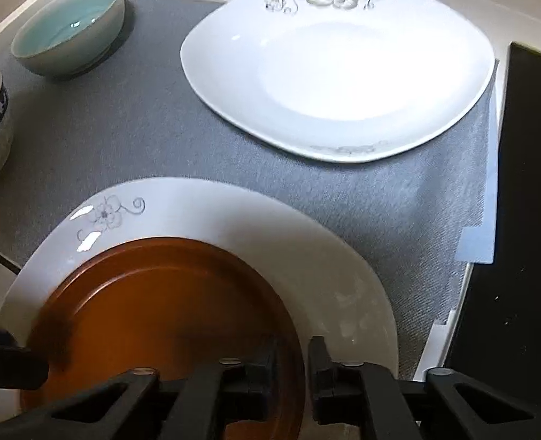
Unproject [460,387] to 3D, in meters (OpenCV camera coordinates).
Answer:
(0.043, 0.037, 0.077)

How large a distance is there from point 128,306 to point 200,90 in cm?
14.9

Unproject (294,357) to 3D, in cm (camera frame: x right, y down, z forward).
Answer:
(0.9, 5.1, 14.3)

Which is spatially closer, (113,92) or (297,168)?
(297,168)

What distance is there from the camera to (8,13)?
35.4 cm

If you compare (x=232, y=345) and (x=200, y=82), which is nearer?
(x=232, y=345)

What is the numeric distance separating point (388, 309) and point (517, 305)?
0.08 m

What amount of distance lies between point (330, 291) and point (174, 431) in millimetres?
114

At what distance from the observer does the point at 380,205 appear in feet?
0.72

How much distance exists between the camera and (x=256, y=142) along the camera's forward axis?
25.0 cm

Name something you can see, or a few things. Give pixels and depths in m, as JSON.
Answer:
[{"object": "mat", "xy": [147, 128], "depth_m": 0.273}, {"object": "square plate", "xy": [339, 69], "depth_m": 0.275}, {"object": "larger plate", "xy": [339, 288], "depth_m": 0.169}, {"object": "small plate", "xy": [157, 304], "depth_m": 0.168}]

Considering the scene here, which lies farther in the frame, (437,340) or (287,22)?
(287,22)

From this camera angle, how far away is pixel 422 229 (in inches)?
8.17

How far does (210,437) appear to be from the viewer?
0.205 ft

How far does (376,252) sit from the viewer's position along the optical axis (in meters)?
0.20

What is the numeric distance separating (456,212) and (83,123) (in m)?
0.28

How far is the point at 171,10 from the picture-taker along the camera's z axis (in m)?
0.36

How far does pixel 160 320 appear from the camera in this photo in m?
0.16
